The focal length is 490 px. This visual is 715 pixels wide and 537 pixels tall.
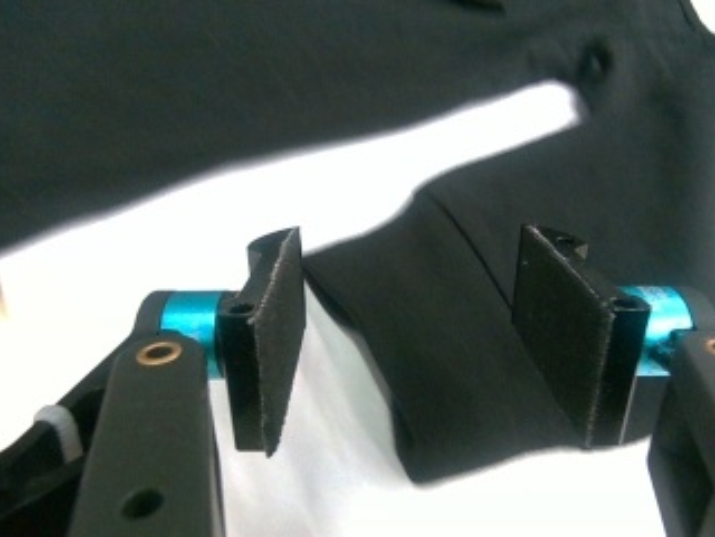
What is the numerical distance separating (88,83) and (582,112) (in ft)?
0.670

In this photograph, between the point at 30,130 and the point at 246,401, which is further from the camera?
the point at 30,130

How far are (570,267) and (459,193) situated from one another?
0.327 feet

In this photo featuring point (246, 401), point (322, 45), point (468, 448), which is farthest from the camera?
point (322, 45)

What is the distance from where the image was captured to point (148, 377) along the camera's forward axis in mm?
64

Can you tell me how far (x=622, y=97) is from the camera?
22.1cm

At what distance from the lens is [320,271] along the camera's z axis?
0.522ft

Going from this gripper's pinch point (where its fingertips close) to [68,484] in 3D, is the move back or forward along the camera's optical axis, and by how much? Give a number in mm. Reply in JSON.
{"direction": "back", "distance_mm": 55}

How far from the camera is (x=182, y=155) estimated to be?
0.177 metres

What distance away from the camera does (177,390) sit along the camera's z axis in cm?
6.2

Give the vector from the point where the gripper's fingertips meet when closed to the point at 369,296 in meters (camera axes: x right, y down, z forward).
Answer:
(-0.006, 0.003, 0.044)

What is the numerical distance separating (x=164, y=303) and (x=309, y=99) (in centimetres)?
13.1

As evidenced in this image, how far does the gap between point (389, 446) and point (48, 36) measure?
185mm

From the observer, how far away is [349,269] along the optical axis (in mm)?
161

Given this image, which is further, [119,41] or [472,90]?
[472,90]

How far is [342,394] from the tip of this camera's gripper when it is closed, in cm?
5.0

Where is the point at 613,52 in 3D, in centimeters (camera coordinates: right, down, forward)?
(12.4, -10.5, 23.3)

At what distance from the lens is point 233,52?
0.191 m

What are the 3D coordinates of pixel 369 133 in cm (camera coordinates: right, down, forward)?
(0.5, -5.4, 19.6)

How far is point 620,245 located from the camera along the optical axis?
0.178 m

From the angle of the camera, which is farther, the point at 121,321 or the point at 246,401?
the point at 121,321

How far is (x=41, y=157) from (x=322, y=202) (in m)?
0.096

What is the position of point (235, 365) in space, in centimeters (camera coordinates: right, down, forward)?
(-1.9, 1.5, 7.7)

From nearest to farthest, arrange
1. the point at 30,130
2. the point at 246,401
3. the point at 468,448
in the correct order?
1. the point at 246,401
2. the point at 468,448
3. the point at 30,130

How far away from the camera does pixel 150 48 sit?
0.606ft

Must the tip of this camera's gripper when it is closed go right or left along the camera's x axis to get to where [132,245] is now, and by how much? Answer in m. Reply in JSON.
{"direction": "left", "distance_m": 0.085}

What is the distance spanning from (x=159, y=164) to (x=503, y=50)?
0.160m
